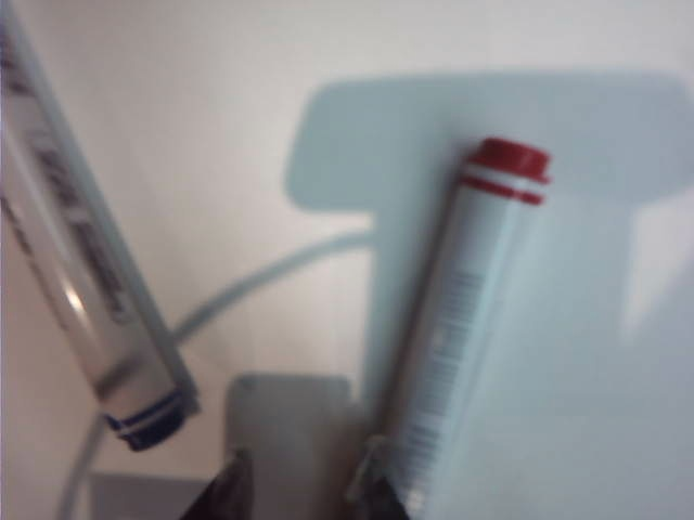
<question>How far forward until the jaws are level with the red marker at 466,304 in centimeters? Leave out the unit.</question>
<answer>1.8</answer>
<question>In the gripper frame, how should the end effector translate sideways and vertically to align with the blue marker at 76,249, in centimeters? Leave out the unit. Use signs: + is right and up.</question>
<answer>-5.0, 2.8</answer>
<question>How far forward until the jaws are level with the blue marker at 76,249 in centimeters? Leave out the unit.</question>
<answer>2.7</answer>
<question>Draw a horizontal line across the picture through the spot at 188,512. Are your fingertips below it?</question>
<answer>no</answer>
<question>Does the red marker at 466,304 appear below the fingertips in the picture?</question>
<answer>no</answer>
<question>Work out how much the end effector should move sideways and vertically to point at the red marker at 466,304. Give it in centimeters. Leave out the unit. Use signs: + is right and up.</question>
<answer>3.1, 2.2</answer>
